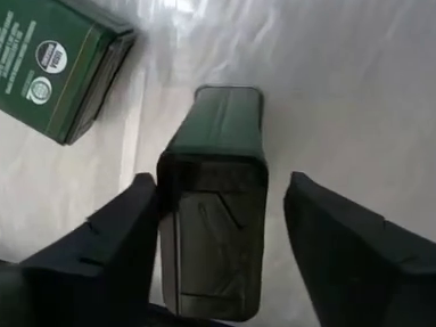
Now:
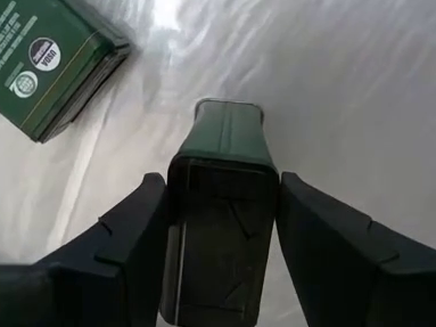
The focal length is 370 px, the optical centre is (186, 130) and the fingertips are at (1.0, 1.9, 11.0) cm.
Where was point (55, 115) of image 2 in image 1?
[74, 115]
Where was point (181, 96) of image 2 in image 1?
[196, 70]
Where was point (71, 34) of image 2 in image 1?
[71, 31]
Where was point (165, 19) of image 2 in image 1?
out of view
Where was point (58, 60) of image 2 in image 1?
[65, 60]
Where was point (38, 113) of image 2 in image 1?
[58, 116]
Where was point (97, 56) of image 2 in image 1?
[101, 47]
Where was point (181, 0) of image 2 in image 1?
out of view
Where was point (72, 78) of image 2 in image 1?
[82, 74]
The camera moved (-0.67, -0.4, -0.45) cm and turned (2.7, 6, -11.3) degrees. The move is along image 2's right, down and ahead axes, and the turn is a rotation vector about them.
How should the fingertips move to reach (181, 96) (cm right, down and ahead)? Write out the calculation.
Match in image 1: (196, 70)
Lens distortion: small
Corrected for the turn = (196, 70) rotated by (-2.7, -6, 11.3) degrees = (167, 87)
Disparity in x = 167 - 181 = -14 px
Pixels from centre = 167 - 186 = -19 px
Depth = (focal length · move right - pixels from centre · move ahead) / disparity = (370 · (-0.67) - (-19) · (-0.45)) / (-14) = (-247.9 - 8.55) / (-14) = -256.45 / (-14) = 18.3 cm
Right of the camera = (x - centre x) · depth / focal length = (181 - 186) · 18.3 / 370 = -0.2 cm
Down from the camera = (y - centre y) · depth / focal length = (96 - 130) · 18.3 / 370 = -1.7 cm
Offset = (right, down, depth) - fingertips = (-0.2, -1.7, 18.3) - (1.0, 1.9, 11.0) = (-1.2, -3.6, 7.3) cm
Between the fingers? no
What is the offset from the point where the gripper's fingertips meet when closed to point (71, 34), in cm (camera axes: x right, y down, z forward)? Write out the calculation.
Match in image 1: (71, 31)
Lens distortion: small
Corrected for the turn = (71, 31) rotated by (-2.7, -6, 11.3) degrees = (50, 21)
Disparity in x = 50 - 71 = -21 px
Pixels from centre = 50 - 186 = -136 px
Depth = (focal length · move right - pixels from centre · move ahead) / disparity = (370 · (-0.67) - (-136) · (-0.45)) / (-21) = (-247.9 - 61.2) / (-21) = -309.1 / (-21) = 14.7 cm
Right of the camera = (x - centre x) · depth / focal length = (71 - 186) · 14.7 / 370 = -4.6 cm
Down from the camera = (y - centre y) · depth / focal length = (34 - 130) · 14.7 / 370 = -3.8 cm
Offset = (right, down, depth) - fingertips = (-4.6, -3.8, 14.7) - (1.0, 1.9, 11.0) = (-5.6, -5.7, 3.7) cm
Between the fingers? no
